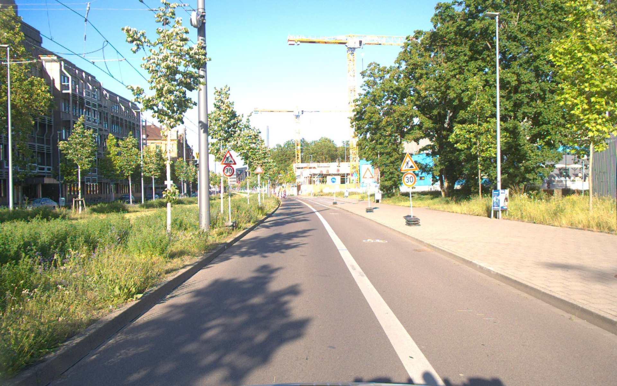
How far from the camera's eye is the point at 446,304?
7242mm

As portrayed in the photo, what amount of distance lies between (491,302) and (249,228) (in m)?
13.4

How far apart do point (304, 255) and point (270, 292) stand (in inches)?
179

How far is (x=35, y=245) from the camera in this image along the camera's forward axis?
8969 mm

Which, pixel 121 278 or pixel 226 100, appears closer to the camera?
pixel 121 278

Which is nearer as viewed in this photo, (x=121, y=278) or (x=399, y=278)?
(x=121, y=278)

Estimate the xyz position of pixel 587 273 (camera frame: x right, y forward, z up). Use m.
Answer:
(4.60, 8.71, -1.34)

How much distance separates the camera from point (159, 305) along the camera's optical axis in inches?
279

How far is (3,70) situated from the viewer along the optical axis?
153 feet

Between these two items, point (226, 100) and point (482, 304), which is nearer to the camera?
point (482, 304)

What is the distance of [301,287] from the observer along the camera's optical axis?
837cm

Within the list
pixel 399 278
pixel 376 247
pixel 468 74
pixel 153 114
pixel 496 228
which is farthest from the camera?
pixel 468 74

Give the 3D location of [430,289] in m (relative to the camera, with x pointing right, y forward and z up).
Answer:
(1.88, 8.31, -1.53)

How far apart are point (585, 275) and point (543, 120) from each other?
25.3 metres

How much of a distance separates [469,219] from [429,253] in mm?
10553

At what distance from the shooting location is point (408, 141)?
47.2 meters

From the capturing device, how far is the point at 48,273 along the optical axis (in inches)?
329

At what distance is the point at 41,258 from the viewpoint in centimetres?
866

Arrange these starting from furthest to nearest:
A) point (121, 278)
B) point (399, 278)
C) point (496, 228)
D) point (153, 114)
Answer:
point (496, 228) > point (153, 114) > point (399, 278) > point (121, 278)

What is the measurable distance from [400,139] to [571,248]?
4371 centimetres

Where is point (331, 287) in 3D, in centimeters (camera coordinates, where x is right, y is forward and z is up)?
(30, 848, -151)

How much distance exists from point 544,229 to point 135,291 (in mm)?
14406

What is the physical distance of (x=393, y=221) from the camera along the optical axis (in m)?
24.0
